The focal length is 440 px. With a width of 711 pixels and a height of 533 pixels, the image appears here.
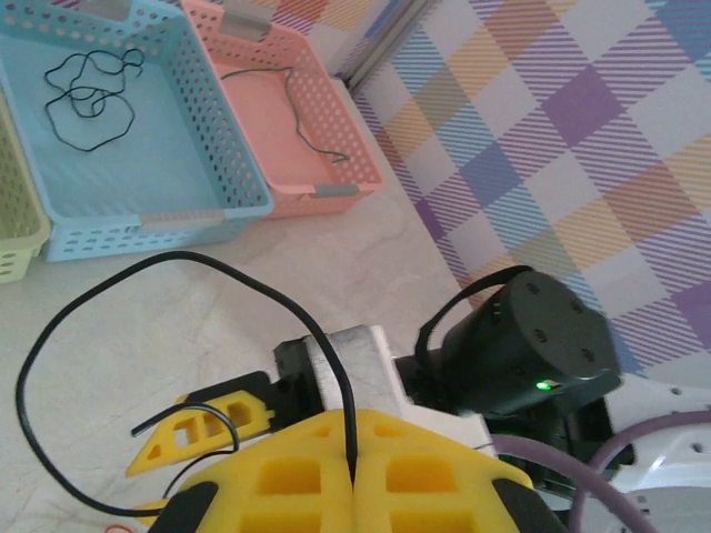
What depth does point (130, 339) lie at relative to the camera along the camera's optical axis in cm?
39.0

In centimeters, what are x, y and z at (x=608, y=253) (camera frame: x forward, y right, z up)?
(67.1, 40.2, 2.2)

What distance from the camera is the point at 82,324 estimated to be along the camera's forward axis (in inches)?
14.63

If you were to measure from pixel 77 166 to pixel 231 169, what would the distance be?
15.3 centimetres

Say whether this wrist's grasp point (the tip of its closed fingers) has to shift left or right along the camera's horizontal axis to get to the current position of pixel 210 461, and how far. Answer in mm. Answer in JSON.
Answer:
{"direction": "left", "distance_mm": 119}

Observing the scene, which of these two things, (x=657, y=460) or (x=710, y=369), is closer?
(x=657, y=460)

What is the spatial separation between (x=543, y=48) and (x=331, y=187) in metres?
0.436

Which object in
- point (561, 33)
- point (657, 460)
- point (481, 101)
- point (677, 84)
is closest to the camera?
point (657, 460)

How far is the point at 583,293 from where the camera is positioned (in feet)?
2.316

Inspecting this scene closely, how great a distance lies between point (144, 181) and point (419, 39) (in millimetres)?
596

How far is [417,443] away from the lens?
7.4 cm

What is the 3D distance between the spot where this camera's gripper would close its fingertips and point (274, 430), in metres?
0.109

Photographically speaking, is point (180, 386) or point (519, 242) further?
point (519, 242)

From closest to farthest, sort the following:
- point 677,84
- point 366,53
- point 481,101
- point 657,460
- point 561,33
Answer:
1. point 657,460
2. point 677,84
3. point 561,33
4. point 481,101
5. point 366,53

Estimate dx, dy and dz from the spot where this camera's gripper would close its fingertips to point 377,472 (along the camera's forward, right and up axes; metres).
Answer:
(-0.027, 0.003, 0.004)

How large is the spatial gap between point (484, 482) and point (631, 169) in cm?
71.5

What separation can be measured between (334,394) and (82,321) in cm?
29.3

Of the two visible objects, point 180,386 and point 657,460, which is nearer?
point 657,460

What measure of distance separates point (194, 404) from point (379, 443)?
13.5cm

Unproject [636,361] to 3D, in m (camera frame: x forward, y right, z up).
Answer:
(0.672, 0.447, -0.145)

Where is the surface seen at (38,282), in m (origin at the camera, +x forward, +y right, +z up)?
(0.365, -0.263, -0.012)

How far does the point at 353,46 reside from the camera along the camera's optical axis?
2.741ft

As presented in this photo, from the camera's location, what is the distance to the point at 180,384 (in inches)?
15.68

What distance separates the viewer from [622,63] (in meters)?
0.617

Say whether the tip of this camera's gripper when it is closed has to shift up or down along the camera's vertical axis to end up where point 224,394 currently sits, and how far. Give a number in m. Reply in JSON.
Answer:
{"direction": "down", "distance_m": 0.021}

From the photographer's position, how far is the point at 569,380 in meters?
0.184

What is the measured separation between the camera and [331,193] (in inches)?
21.10
